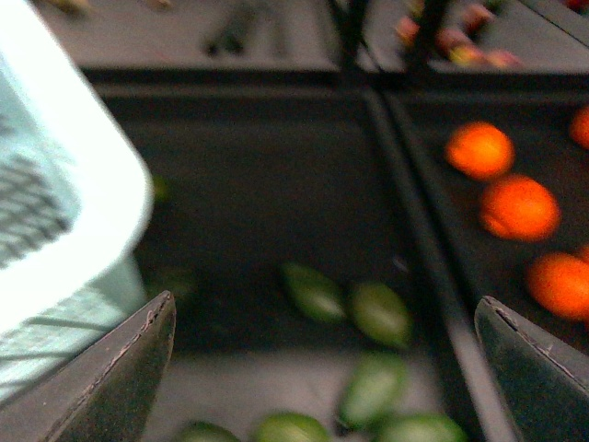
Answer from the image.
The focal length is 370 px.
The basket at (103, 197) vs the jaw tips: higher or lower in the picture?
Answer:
higher
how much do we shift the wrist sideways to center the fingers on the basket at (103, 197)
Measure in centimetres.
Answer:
left 9.2
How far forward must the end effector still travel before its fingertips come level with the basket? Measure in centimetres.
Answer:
6.9
